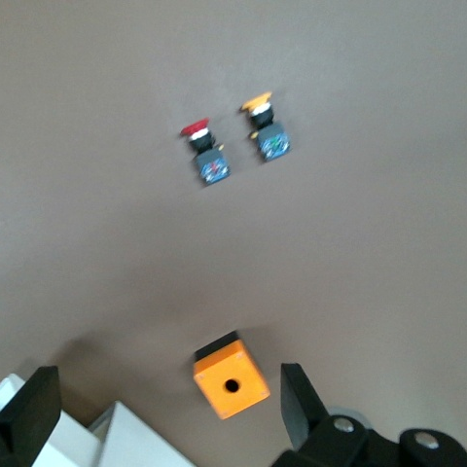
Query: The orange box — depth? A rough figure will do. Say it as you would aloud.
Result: twenty inches
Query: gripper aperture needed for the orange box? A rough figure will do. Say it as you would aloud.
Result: three inches
